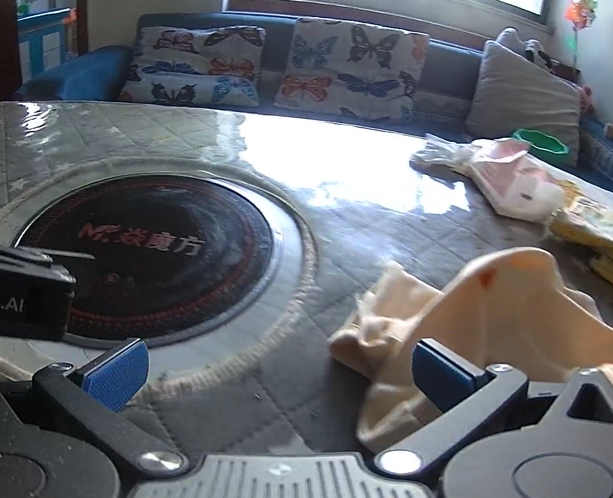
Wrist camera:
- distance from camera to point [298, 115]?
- From where the picture was taken, point [298, 115] is about 1608mm away.
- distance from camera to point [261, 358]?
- From where the picture was taken, point [261, 358] is about 233mm away.
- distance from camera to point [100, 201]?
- From where the picture was taken, point [100, 201] is about 353mm away.
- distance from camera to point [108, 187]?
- From where the picture was taken, point [108, 187] is about 373mm away.
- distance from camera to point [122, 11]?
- From where the picture was taken, point [122, 11] is about 1706mm away.
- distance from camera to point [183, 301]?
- From where the picture was taken, point [183, 301] is about 266mm away.
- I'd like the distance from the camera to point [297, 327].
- Relative to the camera, point [297, 327] sits at a depth of 258mm.
